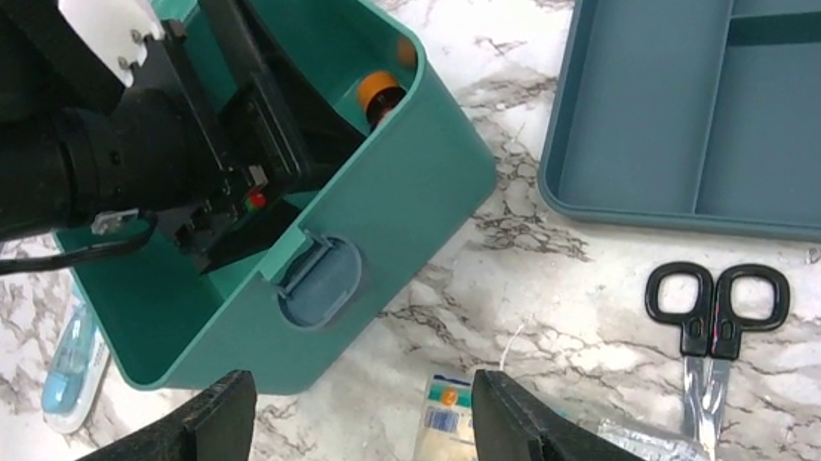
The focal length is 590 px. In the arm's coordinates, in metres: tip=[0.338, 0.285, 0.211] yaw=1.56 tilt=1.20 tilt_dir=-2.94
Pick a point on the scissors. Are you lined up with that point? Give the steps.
Scissors: pixel (710, 328)
Spot straight below the gripper: (542, 425)
Gap right in the image ≈ 0.088 m
Gap up in the image ≈ 0.041 m
Image right, in the arm's axes = (cos(yaw), sin(yaw)) = (cos(1.56), sin(1.56)) = (0.011, 1.000)
Image up, in the arm's axes = (-sin(yaw), cos(yaw)) = (-1.000, 0.011)
Move = gap right × image right + gap up × image up = 0.088 × (0.011, 1.000) + 0.041 × (-1.000, 0.011) = (-0.040, 0.088) m
Goal = tip + move = (0.338, 0.285) + (-0.040, 0.088) = (0.298, 0.373) m
Distance to move = √((-0.040)² + 0.088²) = 0.097 m
Lined up (within 0.02 m)? 0.097 ≥ 0.02, so no
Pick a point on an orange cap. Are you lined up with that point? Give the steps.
Orange cap: pixel (378, 80)
Spot straight below the gripper: (542, 425)
Gap right in the image ≈ -0.072 m
Gap up in the image ≈ 0.210 m
Image right, in the arm's axes = (cos(yaw), sin(yaw)) = (cos(1.56), sin(1.56)) = (0.011, 1.000)
Image up, in the arm's axes = (-sin(yaw), cos(yaw)) = (-1.000, 0.011)
Move = gap right × image right + gap up × image up = -0.072 × (0.011, 1.000) + 0.210 × (-1.000, 0.011) = (-0.211, -0.070) m
Goal = tip + move = (0.338, 0.285) + (-0.211, -0.070) = (0.127, 0.215) m
Distance to move = √((-0.211)² + (-0.070)²) = 0.222 m
Lined up (within 0.02 m)? 0.222 ≥ 0.02, so no
